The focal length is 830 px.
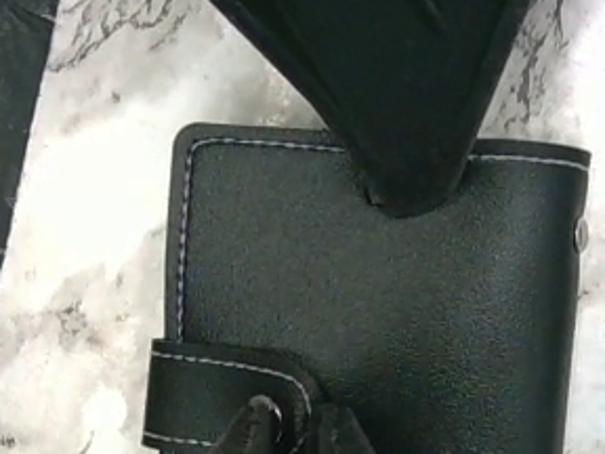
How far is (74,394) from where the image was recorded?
0.599ft

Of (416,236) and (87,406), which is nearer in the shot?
(416,236)

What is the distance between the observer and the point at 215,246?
15.6cm

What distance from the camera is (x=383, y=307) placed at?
147 mm

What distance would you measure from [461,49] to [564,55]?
0.161 ft

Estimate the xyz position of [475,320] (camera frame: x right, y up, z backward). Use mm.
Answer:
(31, -17, -144)

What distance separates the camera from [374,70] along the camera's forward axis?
12.8 cm

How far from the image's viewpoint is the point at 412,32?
0.405 ft

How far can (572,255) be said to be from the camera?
14.8 cm

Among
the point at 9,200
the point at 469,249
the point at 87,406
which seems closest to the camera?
the point at 469,249

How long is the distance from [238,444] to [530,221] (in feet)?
0.211

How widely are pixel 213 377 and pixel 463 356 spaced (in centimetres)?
4.6

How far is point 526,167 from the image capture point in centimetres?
14.5

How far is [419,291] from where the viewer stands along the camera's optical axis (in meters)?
0.146

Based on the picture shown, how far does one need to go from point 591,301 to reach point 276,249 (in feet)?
0.211

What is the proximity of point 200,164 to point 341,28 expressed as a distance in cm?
4.7

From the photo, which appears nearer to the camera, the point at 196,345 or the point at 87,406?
the point at 196,345

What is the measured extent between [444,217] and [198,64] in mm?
65

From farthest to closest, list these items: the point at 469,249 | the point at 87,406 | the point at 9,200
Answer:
the point at 9,200 → the point at 87,406 → the point at 469,249

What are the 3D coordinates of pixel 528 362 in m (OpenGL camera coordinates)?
(0.040, -0.024, -0.142)

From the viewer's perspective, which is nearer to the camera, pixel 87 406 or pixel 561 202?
pixel 561 202

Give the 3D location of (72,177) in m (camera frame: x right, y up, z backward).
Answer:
(-0.050, 0.010, -0.183)

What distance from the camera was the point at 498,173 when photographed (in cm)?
14.6
